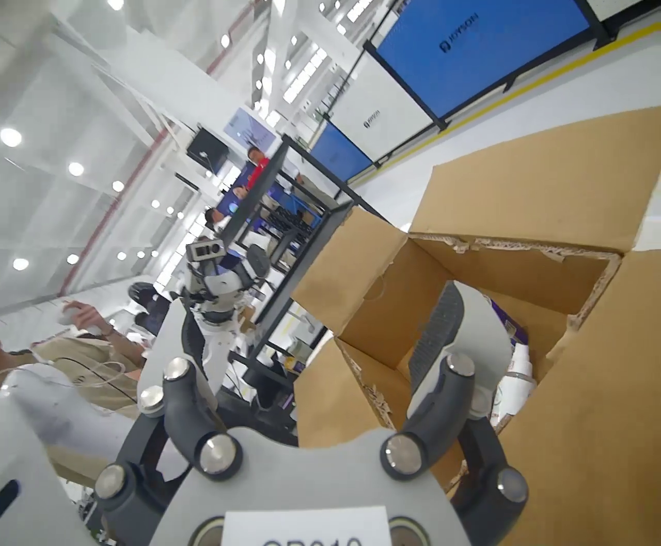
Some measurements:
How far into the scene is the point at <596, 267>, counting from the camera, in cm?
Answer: About 18.8 cm.
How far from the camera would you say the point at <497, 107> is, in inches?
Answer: About 77.8 in.
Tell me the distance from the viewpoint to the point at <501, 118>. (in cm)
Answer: About 185.2 cm.
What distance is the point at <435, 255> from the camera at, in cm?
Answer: About 45.6 cm.
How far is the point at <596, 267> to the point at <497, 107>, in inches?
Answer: About 101.4 in.
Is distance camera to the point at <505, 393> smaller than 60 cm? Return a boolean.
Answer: True
